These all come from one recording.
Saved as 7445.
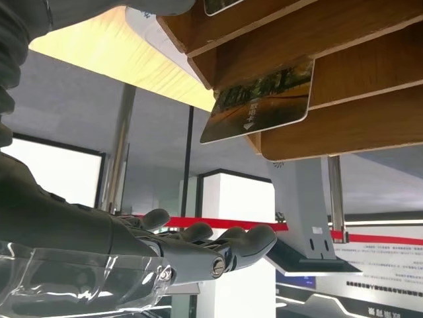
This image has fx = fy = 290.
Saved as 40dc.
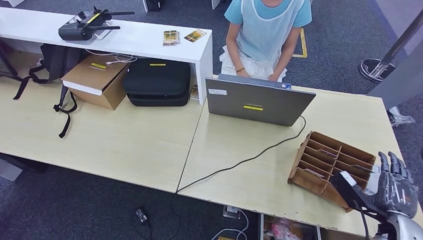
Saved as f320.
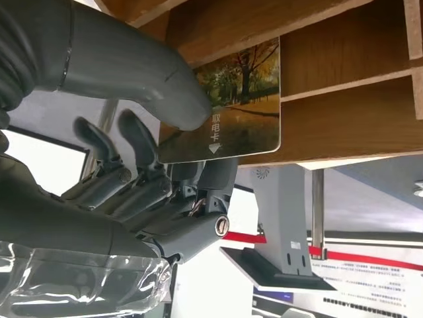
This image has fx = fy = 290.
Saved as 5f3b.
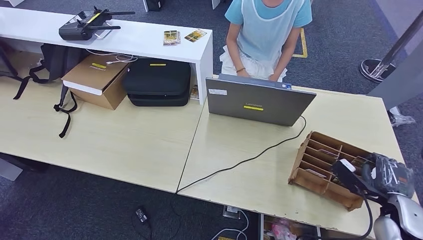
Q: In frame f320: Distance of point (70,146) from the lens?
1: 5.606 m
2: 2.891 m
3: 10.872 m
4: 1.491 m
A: 2
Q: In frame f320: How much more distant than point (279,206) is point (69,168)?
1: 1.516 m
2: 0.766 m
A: 1
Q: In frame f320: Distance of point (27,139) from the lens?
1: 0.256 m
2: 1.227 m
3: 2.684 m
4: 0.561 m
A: 3
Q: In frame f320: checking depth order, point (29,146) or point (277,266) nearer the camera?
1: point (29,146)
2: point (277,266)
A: 2
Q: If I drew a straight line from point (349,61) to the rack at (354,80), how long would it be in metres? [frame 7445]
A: 0.013 m.
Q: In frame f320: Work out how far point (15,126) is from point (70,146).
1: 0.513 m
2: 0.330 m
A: 1
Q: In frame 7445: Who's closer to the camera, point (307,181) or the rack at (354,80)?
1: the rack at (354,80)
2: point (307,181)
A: 1
